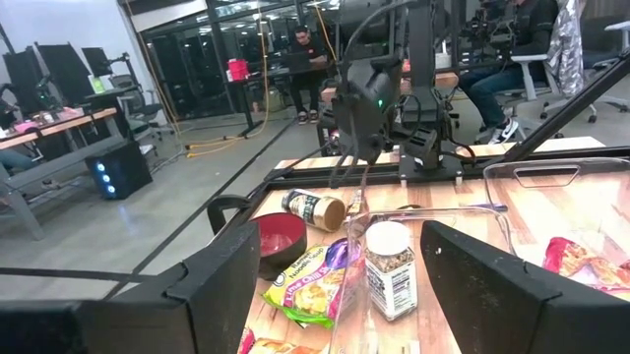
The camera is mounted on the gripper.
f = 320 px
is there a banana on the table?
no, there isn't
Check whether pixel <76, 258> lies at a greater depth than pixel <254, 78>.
No.
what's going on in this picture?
a gripper is reaching over a wooden table with a jar, a dark red bowl and some snack bags, with a robot arm and people in a workshop behind it.
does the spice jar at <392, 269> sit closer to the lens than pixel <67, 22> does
Yes.
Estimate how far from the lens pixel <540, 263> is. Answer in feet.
Approximately 1.3 ft.
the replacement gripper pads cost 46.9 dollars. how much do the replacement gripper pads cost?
they cost 46.9 dollars.
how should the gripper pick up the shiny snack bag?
pinch it gently by an edge so the contents don't get crushed.
